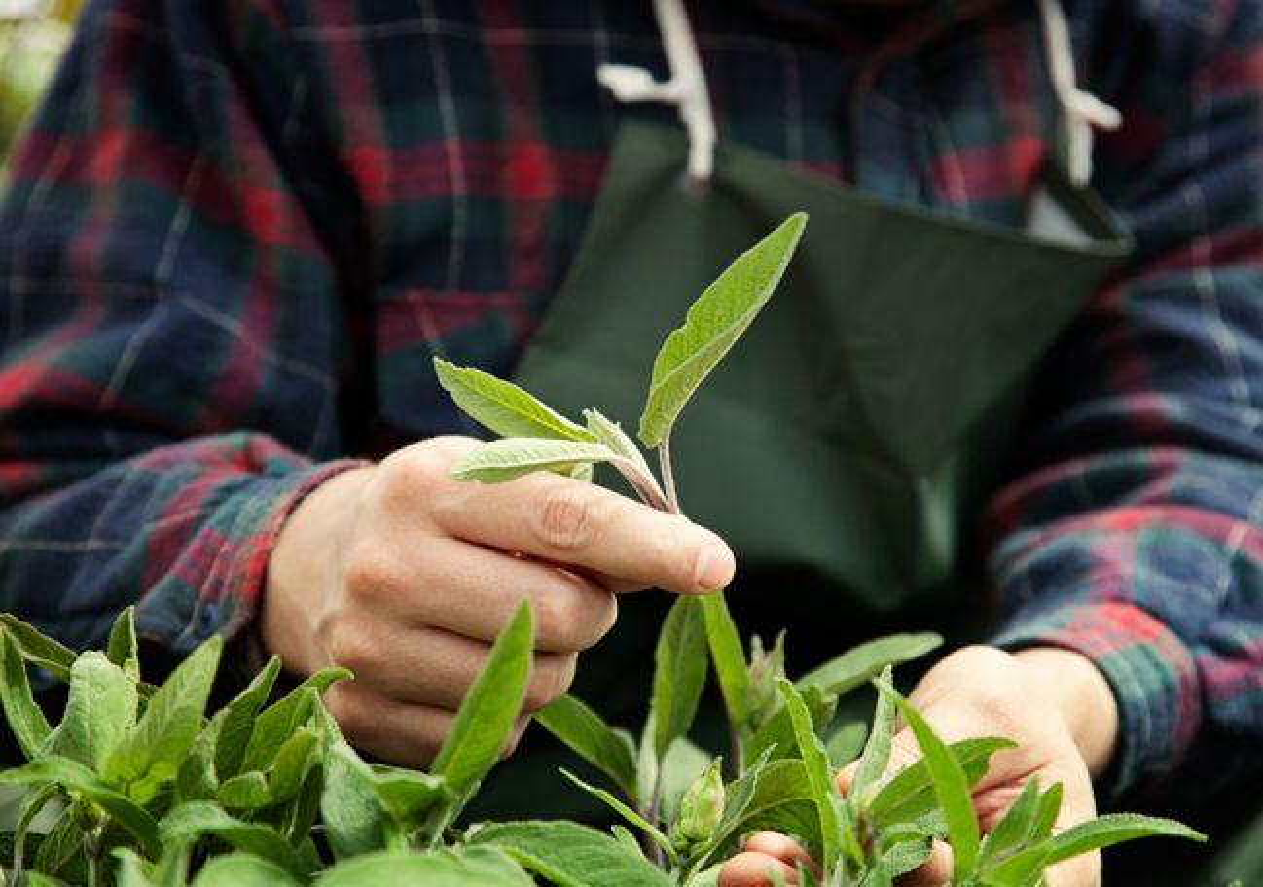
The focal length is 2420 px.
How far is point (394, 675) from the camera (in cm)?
98.2
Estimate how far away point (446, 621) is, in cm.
95.3
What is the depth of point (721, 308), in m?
0.79
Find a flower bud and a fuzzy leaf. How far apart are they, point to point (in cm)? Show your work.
Flower bud: pixel (701, 806), depth: about 81.0 cm
Fuzzy leaf: pixel (715, 327), depth: about 79.1 cm
Difference across the image: about 15.9 cm
Depth difference = 81.0 - 79.1 = 1.9 cm
Total distance = sqrt(difference across the image^2 + depth difference^2) = sqrt(15.9^2 + 1.9^2) = 16.0 cm
